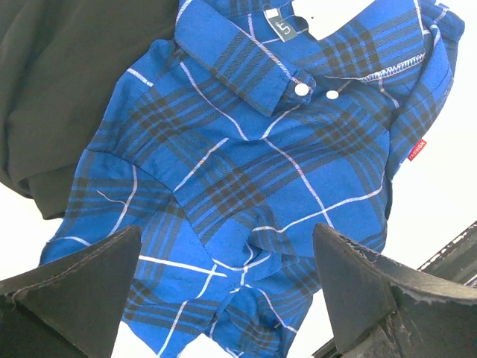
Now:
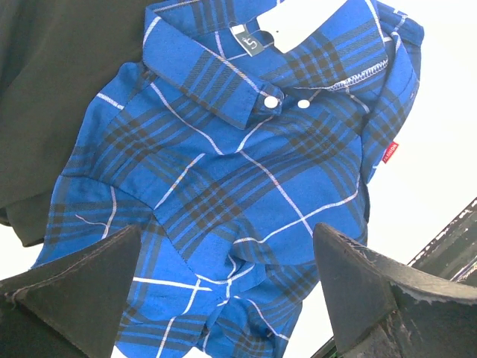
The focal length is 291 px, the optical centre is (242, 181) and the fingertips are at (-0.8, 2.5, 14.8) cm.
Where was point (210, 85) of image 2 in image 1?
[242, 67]
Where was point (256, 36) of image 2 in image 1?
[290, 21]
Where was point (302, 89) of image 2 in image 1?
[334, 78]
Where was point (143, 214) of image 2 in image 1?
[162, 195]
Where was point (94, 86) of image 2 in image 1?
[124, 60]
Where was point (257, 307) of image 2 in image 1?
[267, 297]
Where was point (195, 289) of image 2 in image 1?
[211, 273]
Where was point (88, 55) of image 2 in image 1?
[120, 29]
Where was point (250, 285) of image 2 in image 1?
[265, 274]
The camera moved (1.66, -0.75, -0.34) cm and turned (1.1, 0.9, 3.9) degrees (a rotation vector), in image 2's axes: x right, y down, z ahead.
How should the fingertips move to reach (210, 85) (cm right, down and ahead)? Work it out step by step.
In image 1: (242, 67)
Lens distortion: small
Without the rotation = (242, 67) rotated by (-1.1, -0.9, -3.9) degrees = (230, 74)
Parallax in x = 230 − 210 = 20 px
Pixels from centre = 230 − 242 = -12 px
Depth = (focal length × move right − pixels from centre × move ahead) / parallax = (291 × 1.66 − (-12) × (-0.34)) / 20 = (483.06 − 4.08) / 20 = 478.98 / 20 = 23.9 cm
Right of the camera = (x − centre x) × depth / focal length = (210 − 242) × 23.9 / 291 = -2.6 cm
Down from the camera = (y − centre y) × depth / focal length = (85 − 181) × 23.9 / 291 = -7.9 cm
Offset = (right, down, depth) − fingertips = (-2.6, -7.9, 23.9) − (-0.8, 2.5, 14.8) = (-1.8, -10.4, 9.1) cm
Between the fingers? no
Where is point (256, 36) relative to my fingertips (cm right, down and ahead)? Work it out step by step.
In image 1: (290, 21)
Lens distortion: small
Without the rotation = (290, 21) rotated by (-1.1, -0.9, -3.9) degrees = (274, 26)
Parallax in x = 274 − 256 = 18 px
Pixels from centre = 274 − 242 = 32 px
Depth = (focal length × move right − pixels from centre × move ahead) / parallax = (291 × 1.66 − 32 × (-0.34)) / 18 = (483.06 − (-10.88)) / 18 = 493.94 / 18 = 27.4 cm
Right of the camera ≈ 1.4 cm
Down from the camera ≈ -13.8 cm
Offset = (right, down, depth) − fingertips = (1.4, -13.8, 27.4) − (-0.8, 2.5, 14.8) = (2.2, -16.3, 12.6) cm
Between the fingers? no
